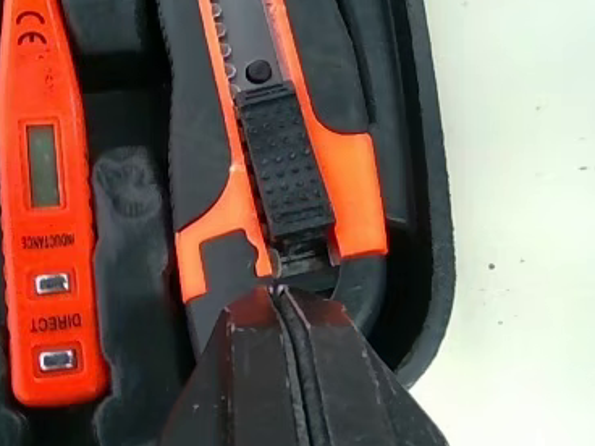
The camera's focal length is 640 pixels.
Could you tell me how far apart the spot at x=206, y=437 and the orange-and-black utility knife at x=264, y=112 really are? (Unit: inches) Number only. 2.7
farther from camera: the spot at x=534, y=86 or the orange-and-black utility knife at x=264, y=112? spot at x=534, y=86
What's the 3D distance the spot at x=206, y=309 to the all-orange tester screwdriver at x=39, y=194? (Unit: inches) Number only. 1.5
The all-orange tester screwdriver at x=39, y=194 — depth? (Unit: inches) Number only. 4.6
